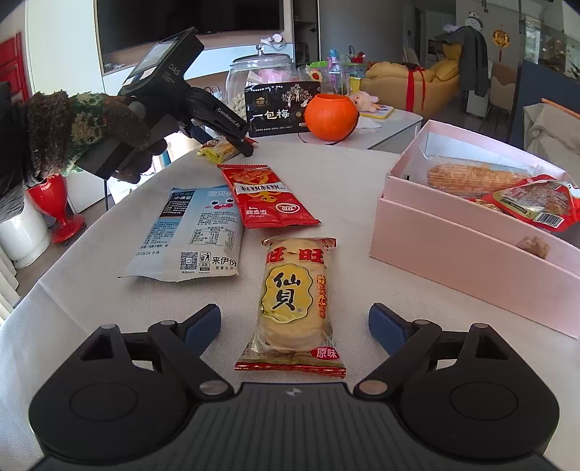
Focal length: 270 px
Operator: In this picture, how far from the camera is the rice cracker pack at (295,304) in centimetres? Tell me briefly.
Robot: 14.2 cm from the camera.
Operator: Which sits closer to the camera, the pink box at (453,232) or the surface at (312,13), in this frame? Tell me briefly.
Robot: The pink box at (453,232) is nearer the lens.
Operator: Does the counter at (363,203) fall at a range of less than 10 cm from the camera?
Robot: No.
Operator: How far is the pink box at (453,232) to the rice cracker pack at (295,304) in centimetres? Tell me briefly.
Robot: Somewhere around 10.2 cm.
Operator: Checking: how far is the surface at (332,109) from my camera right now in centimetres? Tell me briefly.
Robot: Estimated at 64.2 cm.
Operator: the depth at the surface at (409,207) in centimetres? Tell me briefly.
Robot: Around 15.2 cm.
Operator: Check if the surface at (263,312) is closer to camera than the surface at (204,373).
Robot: No.
